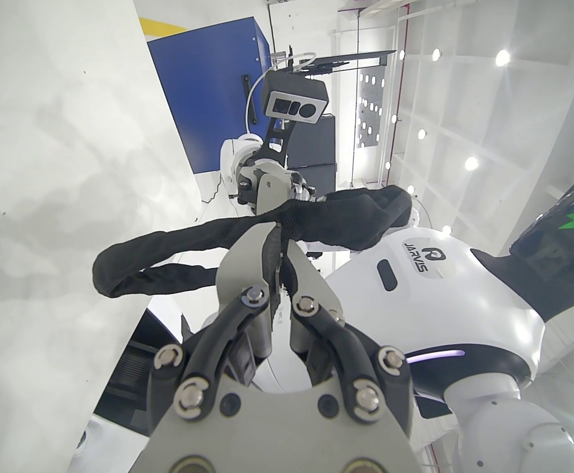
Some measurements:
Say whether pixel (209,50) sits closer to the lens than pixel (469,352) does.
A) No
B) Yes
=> A)
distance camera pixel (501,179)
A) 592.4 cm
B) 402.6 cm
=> B)
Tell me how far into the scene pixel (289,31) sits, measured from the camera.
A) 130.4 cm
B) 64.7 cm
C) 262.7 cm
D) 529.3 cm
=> D)
